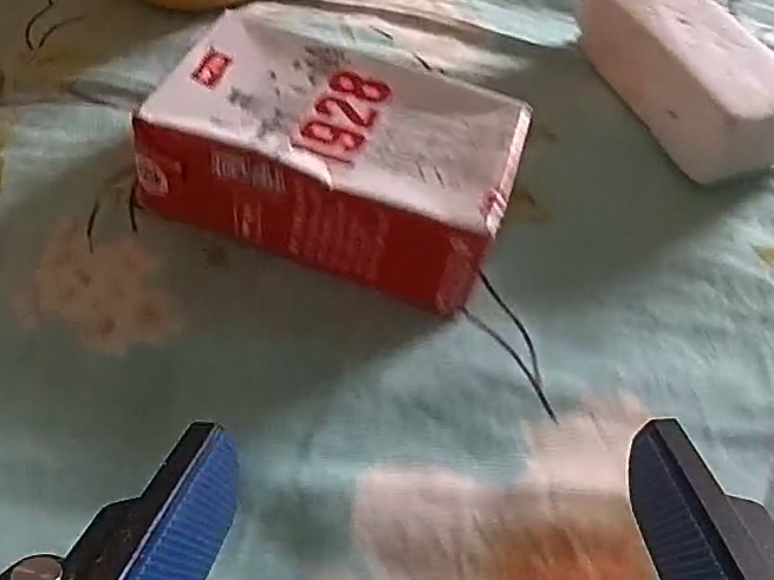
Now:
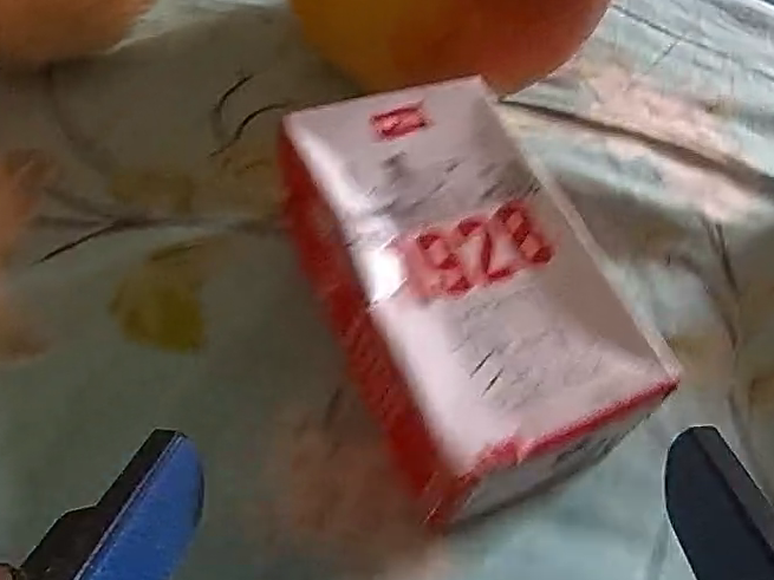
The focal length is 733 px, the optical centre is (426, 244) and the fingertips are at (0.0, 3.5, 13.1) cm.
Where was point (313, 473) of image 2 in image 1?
[73, 263]
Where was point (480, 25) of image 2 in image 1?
out of view
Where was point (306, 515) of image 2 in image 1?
[63, 293]
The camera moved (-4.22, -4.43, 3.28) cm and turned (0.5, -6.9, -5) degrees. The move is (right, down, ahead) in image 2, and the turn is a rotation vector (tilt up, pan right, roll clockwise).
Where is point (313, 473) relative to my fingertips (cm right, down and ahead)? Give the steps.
Same point in image 1: (73, 263)
Lens distortion: significant, but it mostly cancels in the depth
With the camera's turn undone = (73, 263) rotated by (-0.5, 6.9, 5) degrees = (176, 243)
Parallax in y = 243 - 473 = -230 px
Pixels from centre = 243 - 244 = -1 px
Depth = (focal length · move down - pixels from centre · move ahead) / parallax = (733 · (-4.43) - (-1) · 3.28) / (-230) = (-3247.19 - (-3.28)) / (-230) = -3243.91 / (-230) = 14.1 cm
Right of the camera ≈ -2.3 cm
Down from the camera ≈ 4.6 cm
Offset = (right, down, depth) - fingertips = (-2.3, 4.6, 14.1) - (0.0, 3.5, 13.1) = (-2.3, 1.1, 1.0) cm
Between the fingers? maybe
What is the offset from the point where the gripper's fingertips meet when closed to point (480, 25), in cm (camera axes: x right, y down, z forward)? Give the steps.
Same point in image 1: out of view, so can't triangulate
Depth ≈ 16.4 cm
Right of the camera ≈ 1.2 cm
Down from the camera ≈ -5.1 cm
Offset = (right, down, depth) - fingertips = (1.2, -5.1, 16.4) - (0.0, 3.5, 13.1) = (1.2, -8.6, 3.3) cm
Between the fingers? no
